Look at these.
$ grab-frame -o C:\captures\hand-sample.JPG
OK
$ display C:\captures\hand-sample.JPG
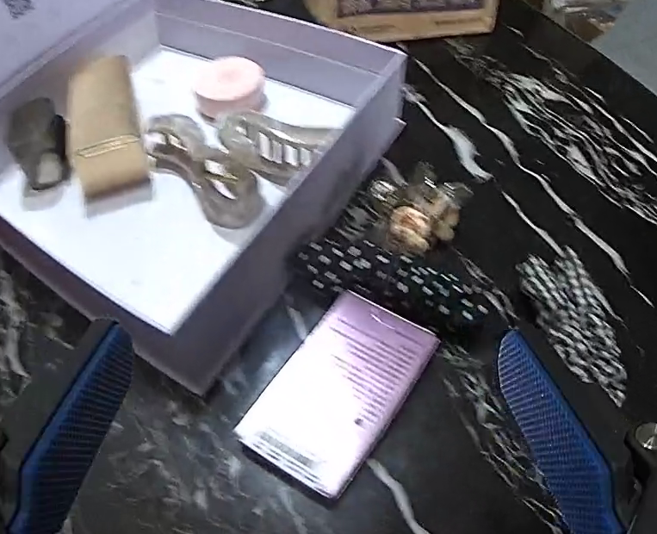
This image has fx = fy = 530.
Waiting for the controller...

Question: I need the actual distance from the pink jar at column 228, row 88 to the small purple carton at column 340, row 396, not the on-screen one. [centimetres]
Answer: 21.9

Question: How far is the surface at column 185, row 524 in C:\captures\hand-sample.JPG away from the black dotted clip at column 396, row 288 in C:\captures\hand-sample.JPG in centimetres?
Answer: 14.7

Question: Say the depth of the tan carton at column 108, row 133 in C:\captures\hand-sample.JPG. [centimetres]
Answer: 28.5

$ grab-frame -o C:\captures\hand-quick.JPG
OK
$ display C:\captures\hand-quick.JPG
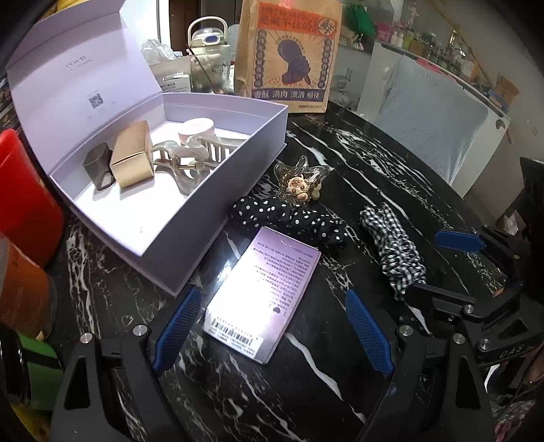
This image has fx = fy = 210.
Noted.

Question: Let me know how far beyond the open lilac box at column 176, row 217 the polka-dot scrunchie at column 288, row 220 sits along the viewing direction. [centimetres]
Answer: 4.7

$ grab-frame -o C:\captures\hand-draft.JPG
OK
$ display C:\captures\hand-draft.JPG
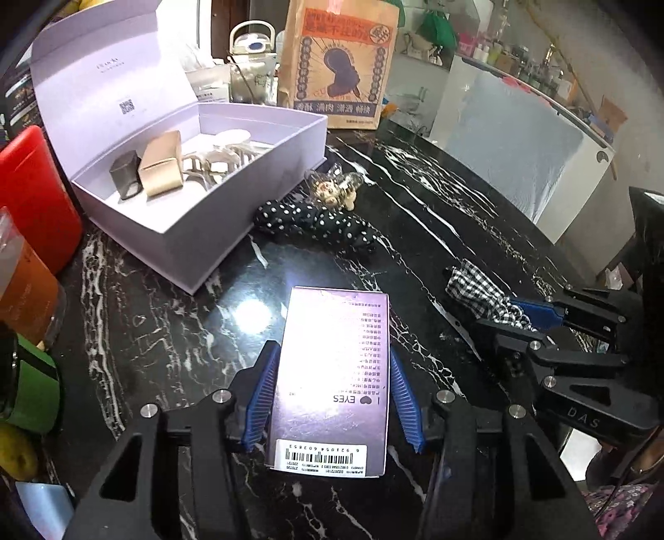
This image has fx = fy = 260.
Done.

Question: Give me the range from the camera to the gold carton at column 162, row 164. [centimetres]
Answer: 19.5

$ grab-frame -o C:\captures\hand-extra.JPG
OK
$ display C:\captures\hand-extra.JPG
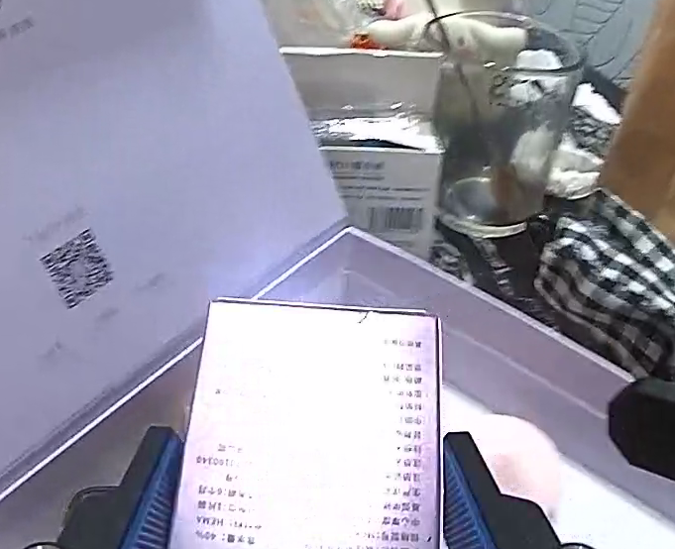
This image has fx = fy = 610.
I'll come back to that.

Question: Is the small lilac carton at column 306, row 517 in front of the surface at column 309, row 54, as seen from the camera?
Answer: Yes

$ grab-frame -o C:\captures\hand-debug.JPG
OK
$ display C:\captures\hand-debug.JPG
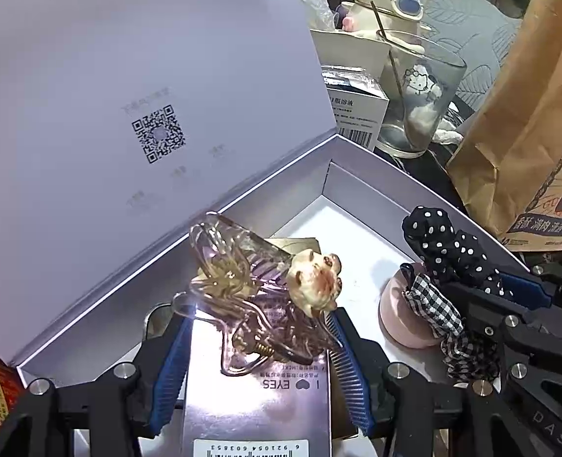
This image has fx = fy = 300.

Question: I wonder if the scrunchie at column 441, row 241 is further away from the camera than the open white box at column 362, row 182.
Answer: No

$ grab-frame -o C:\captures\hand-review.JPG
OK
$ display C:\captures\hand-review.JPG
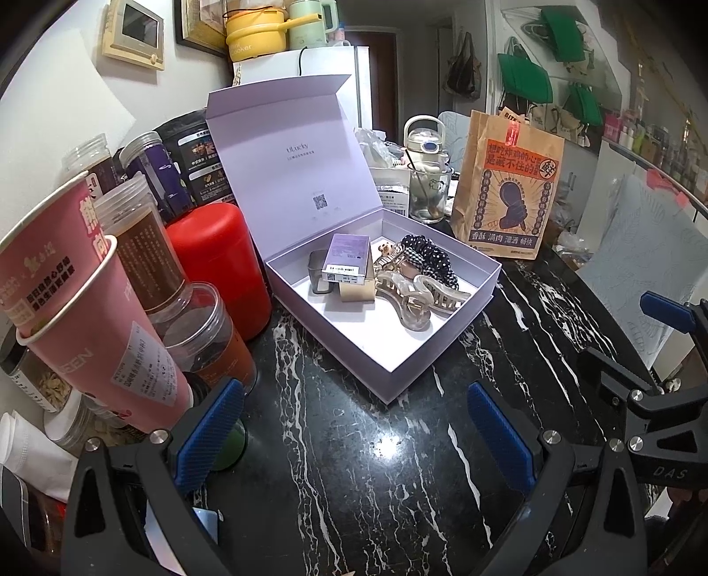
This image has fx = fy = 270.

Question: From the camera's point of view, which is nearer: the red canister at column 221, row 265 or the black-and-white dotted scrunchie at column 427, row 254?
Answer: red canister

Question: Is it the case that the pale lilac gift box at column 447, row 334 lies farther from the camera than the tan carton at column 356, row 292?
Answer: No

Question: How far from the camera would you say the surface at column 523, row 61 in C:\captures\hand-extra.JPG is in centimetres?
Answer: 34.9

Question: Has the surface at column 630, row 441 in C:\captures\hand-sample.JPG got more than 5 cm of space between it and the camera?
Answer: Yes

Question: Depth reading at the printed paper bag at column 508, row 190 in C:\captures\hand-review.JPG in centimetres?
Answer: 34.2

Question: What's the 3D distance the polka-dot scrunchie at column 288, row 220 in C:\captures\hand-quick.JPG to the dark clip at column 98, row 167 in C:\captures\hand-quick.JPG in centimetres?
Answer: 22.4

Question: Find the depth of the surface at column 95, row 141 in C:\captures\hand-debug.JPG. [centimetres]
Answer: 9.2

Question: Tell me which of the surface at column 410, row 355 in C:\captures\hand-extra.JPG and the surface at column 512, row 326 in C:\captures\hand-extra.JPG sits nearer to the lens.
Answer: surface at column 410, row 355 in C:\captures\hand-extra.JPG

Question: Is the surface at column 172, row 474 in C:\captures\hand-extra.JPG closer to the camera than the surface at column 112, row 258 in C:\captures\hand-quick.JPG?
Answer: Yes

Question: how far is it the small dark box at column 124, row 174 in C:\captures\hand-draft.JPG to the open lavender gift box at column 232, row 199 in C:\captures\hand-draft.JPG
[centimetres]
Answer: 16.9

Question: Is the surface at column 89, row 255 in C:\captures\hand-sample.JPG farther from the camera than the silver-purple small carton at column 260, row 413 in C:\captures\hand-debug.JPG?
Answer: Yes

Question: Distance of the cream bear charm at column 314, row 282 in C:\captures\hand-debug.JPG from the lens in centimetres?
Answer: 10.1

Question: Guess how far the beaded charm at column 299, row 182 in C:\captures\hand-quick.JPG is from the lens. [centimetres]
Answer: 17.2

